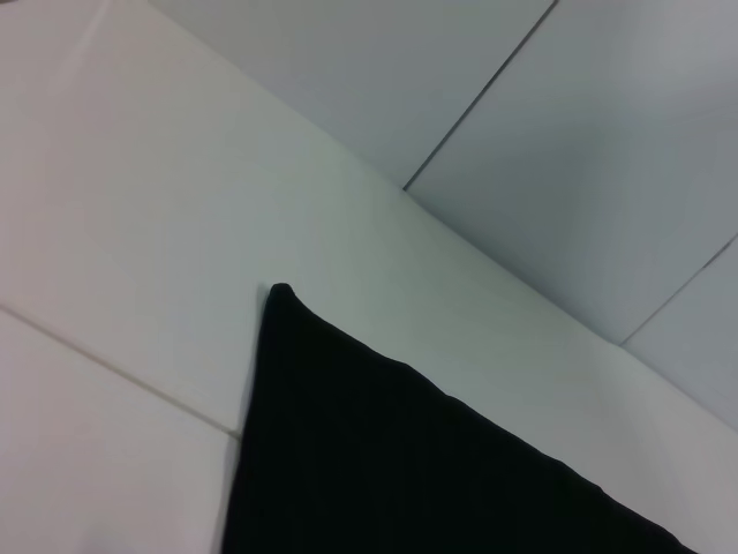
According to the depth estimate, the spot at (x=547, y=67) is 783 mm from the camera.
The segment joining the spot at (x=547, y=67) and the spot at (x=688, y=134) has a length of 191 mm.
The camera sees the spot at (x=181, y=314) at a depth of 350 mm.
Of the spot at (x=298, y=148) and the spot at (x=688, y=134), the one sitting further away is the spot at (x=688, y=134).
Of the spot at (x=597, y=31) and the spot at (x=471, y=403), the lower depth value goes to the spot at (x=471, y=403).
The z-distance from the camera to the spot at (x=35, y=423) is 246 mm.
